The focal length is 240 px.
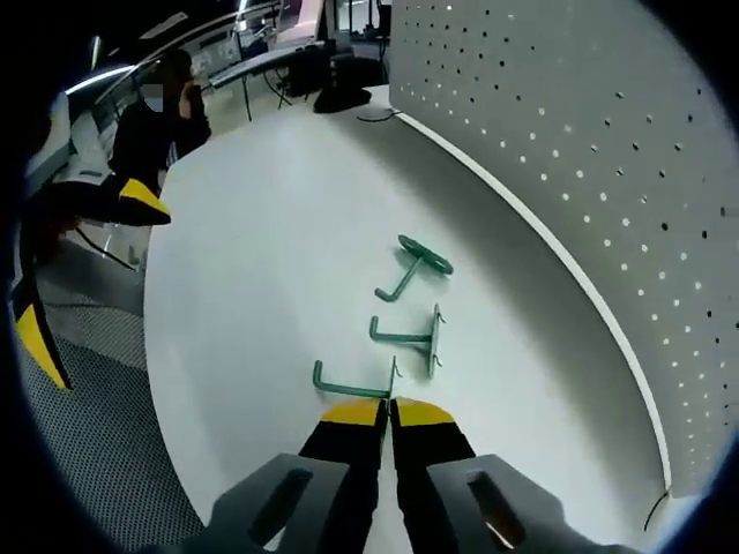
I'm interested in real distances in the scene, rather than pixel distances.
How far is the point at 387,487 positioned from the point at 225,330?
148 mm

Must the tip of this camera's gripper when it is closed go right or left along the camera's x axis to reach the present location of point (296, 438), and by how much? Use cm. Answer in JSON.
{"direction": "left", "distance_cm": 6.2}

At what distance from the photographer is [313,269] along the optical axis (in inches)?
6.74

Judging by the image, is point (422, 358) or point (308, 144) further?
point (308, 144)

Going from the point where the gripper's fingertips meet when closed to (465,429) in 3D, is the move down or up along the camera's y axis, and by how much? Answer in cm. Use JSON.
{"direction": "down", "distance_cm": 3.1}

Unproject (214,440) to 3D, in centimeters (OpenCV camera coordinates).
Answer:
(-11.2, 10.5, 10.7)

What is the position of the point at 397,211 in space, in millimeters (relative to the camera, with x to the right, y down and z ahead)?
(12, -60, 199)

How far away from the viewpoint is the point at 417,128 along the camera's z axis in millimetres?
278

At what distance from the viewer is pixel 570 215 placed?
0.15 metres

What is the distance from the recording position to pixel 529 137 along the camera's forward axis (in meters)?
0.15

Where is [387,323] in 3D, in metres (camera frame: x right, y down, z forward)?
(0.003, 0.026, 0.152)

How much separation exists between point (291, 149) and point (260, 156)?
0.04m

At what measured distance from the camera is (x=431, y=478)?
0.154 ft

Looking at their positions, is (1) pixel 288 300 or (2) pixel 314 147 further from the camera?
(2) pixel 314 147

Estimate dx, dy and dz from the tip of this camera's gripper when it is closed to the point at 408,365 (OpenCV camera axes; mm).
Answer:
(4, -6, 11)

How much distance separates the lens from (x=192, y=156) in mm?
290

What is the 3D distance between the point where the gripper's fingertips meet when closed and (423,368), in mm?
17

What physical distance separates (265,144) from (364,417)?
1.145 ft

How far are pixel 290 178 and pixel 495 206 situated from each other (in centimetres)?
20.9

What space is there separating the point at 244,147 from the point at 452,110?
0.29 metres

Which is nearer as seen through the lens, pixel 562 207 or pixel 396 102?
pixel 562 207

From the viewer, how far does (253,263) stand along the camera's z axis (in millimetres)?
174

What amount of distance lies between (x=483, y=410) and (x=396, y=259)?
119 millimetres

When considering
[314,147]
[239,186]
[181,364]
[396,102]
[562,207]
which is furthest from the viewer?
[396,102]

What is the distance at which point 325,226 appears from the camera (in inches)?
7.53

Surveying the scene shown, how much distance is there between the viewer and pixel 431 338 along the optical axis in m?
0.14

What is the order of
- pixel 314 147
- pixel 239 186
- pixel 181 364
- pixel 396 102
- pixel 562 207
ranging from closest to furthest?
pixel 181 364
pixel 562 207
pixel 239 186
pixel 314 147
pixel 396 102
